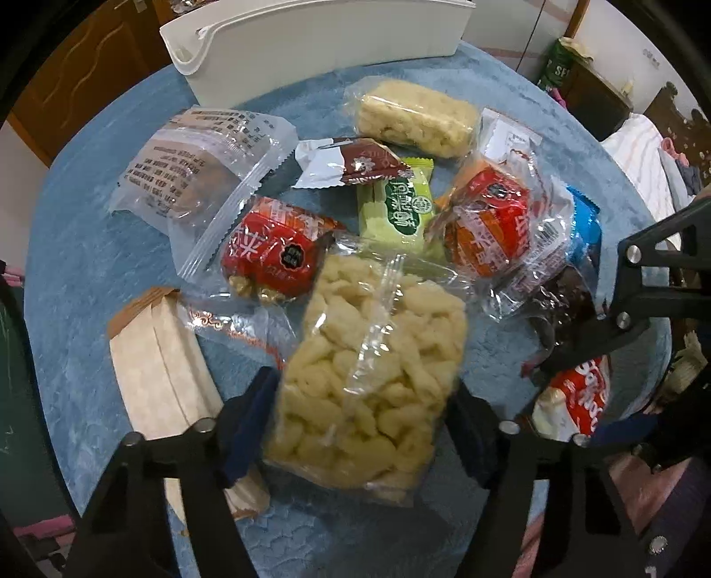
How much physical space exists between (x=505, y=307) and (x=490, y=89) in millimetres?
232

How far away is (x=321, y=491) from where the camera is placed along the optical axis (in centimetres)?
9.8

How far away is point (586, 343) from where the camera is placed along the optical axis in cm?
9.6

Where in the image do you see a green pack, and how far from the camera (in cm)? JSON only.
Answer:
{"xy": [400, 208], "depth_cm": 11.8}

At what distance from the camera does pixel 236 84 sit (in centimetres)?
13.9

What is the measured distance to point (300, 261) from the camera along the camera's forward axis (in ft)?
0.34

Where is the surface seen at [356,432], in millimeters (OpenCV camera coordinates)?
(1, 43, 83)

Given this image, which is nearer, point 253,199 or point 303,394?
point 303,394

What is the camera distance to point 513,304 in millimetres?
120

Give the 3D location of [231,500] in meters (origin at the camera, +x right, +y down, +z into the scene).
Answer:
(-0.051, 0.083, 0.083)

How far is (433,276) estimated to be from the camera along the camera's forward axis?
10.3 centimetres

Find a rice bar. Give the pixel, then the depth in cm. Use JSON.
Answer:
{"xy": [413, 116], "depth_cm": 12.2}

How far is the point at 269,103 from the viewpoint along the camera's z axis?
0.534 ft

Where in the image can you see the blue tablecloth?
[84, 231]

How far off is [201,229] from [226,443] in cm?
9.5

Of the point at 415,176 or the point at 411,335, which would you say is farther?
the point at 415,176

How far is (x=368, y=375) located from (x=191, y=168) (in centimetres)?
12.0

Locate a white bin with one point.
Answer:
[320, 40]

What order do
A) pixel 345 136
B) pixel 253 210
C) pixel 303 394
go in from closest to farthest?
pixel 303 394
pixel 253 210
pixel 345 136

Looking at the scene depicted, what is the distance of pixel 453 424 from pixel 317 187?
0.341 ft

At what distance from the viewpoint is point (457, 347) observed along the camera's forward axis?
9.3 cm

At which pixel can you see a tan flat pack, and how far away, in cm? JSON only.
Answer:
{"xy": [164, 378], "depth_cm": 9.8}
